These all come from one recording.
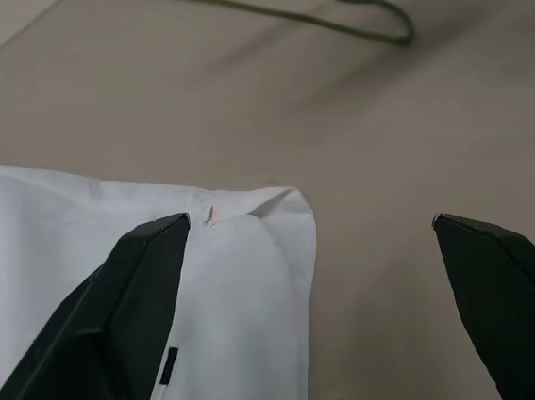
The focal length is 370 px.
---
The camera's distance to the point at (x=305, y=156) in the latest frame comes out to 0.194 meters.
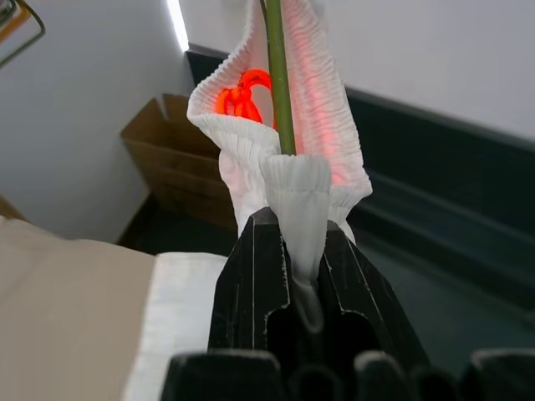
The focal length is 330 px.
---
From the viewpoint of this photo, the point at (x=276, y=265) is 0.064 meters away.
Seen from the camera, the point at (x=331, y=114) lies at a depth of 0.135 meters.
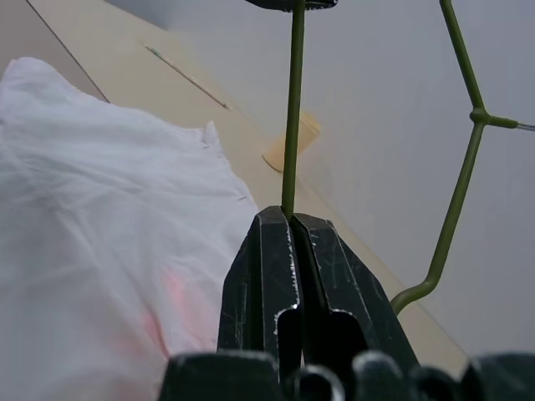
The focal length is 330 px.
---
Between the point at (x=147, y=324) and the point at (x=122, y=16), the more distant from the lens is the point at (x=122, y=16).
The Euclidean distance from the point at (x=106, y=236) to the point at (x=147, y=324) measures 0.078 meters.
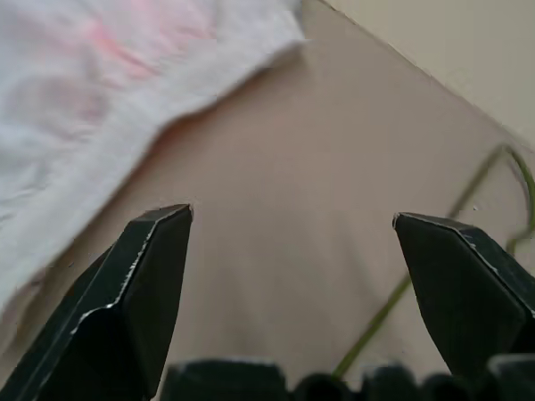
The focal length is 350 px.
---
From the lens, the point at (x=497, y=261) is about 0.065 meters away.
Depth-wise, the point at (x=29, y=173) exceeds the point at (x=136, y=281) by 0.114 meters.
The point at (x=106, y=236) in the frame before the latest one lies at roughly 0.257 meters from the camera.
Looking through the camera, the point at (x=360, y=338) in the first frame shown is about 0.134 meters away.
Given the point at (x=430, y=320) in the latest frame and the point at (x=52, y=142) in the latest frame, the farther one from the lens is the point at (x=52, y=142) in the latest frame.
